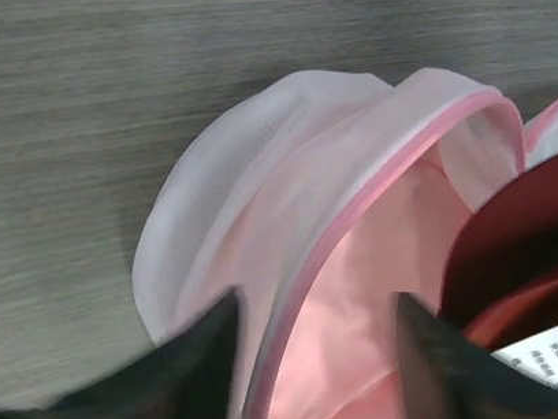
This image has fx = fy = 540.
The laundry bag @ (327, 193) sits 3 centimetres from the gripper's fingertips.
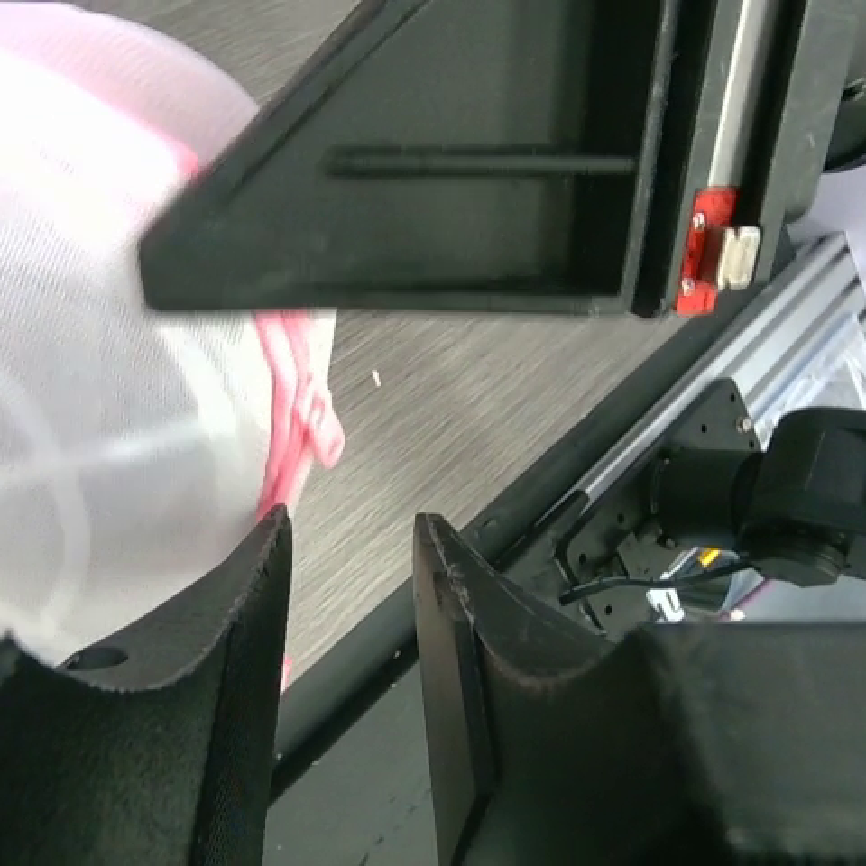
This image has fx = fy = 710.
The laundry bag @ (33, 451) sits 6 centimetres from the gripper's fingertips.
